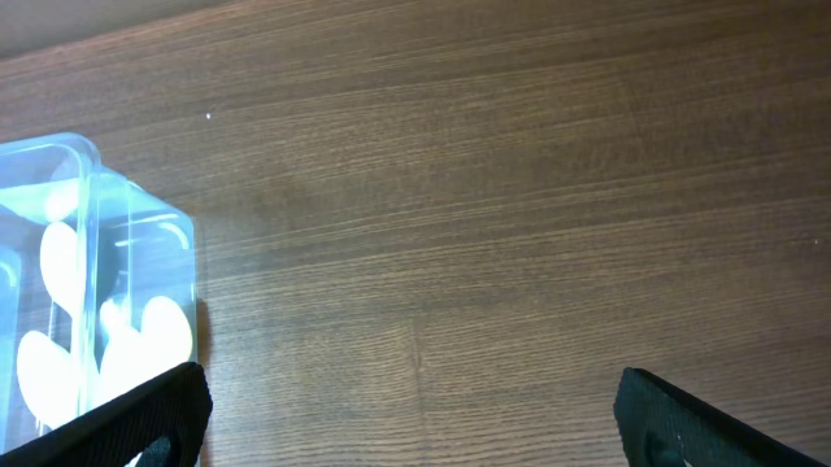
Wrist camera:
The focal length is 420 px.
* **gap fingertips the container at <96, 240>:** 26.1 centimeters
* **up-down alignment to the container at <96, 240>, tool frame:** down 4.3 centimeters
